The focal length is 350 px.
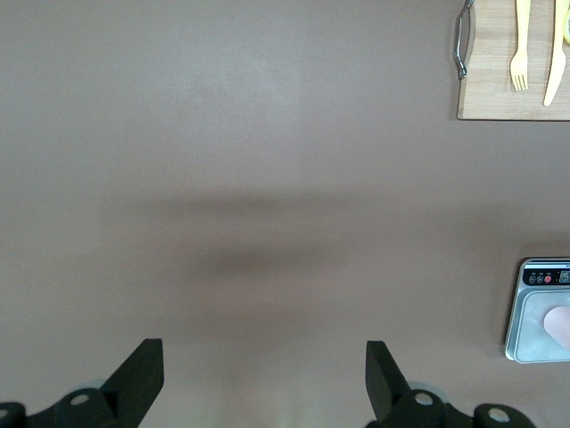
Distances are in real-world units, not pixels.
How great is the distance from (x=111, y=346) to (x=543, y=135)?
814mm

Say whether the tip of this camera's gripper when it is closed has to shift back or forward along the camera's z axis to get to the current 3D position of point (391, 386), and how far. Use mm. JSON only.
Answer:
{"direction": "back", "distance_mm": 50}

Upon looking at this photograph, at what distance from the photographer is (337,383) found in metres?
0.648

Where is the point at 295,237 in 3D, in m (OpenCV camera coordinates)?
(0.012, 0.033, 0.574)

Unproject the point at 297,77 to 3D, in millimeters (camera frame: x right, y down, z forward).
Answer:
(14, -211, 515)

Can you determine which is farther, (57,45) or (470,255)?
(470,255)

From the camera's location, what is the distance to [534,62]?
532 mm

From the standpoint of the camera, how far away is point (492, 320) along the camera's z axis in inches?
25.31

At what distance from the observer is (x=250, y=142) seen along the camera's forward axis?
53.3cm

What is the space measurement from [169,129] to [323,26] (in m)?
0.274

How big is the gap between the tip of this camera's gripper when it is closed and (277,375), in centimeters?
52.3

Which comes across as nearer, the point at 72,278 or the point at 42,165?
the point at 42,165

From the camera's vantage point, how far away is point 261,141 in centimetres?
53.4

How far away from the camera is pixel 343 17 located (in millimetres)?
502

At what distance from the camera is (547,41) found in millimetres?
526

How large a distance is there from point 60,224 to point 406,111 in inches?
22.56

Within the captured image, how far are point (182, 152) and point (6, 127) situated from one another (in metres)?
0.252

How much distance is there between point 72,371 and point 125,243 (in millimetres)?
258

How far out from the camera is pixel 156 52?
0.492 meters

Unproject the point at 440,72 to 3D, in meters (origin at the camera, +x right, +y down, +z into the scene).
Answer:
(0.236, -0.225, 0.531)

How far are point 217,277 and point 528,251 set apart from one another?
553 mm

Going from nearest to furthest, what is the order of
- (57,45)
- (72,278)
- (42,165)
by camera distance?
(57,45) < (42,165) < (72,278)

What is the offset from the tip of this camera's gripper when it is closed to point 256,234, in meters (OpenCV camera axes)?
(-0.042, -0.036, 0.403)

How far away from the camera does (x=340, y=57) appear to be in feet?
1.687

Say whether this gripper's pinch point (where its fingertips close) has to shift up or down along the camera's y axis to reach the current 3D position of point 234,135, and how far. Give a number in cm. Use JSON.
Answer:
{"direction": "up", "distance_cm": 18.7}

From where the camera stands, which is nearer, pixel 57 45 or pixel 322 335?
pixel 57 45

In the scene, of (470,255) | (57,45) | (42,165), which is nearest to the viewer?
(57,45)
